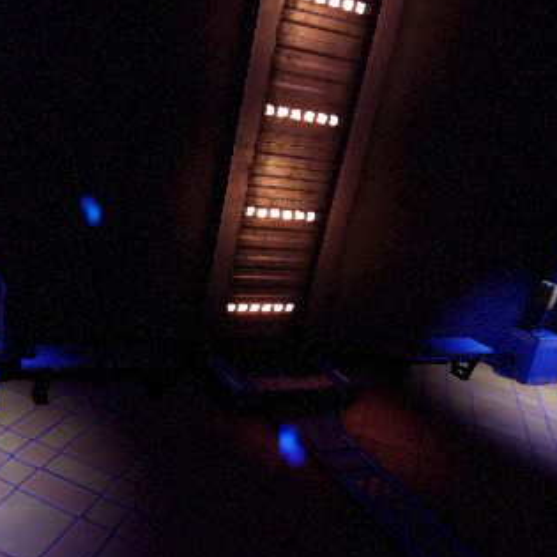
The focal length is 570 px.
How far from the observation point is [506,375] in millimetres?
13286

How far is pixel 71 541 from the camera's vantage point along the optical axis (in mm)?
5588

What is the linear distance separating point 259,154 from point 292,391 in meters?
3.91

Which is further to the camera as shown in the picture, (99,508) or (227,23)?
(227,23)

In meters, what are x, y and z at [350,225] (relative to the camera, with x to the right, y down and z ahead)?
(1.26, -0.97, 11.21)

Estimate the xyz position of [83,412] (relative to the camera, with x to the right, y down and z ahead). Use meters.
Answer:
(-2.91, 2.00, 7.93)

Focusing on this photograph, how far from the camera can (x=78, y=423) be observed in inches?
301

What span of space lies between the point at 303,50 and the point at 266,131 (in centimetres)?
133

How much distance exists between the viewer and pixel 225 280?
9720 millimetres

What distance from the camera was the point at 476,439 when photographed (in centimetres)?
1012

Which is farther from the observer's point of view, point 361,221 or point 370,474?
point 361,221

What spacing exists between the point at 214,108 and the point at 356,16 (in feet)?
8.81

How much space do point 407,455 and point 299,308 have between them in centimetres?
330

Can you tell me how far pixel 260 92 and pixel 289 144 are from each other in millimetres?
1098

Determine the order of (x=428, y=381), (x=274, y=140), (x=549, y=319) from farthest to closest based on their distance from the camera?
1. (x=549, y=319)
2. (x=428, y=381)
3. (x=274, y=140)

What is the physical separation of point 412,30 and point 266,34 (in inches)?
120

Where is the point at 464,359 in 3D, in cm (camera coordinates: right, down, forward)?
(400, 187, 1355)

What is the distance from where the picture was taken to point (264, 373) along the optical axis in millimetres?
10180

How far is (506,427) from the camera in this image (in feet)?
35.6

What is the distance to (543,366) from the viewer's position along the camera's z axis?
13.2 m

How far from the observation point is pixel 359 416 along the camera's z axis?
32.5 feet

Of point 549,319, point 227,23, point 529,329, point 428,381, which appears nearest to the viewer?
point 227,23

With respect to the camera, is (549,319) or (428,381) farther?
(549,319)
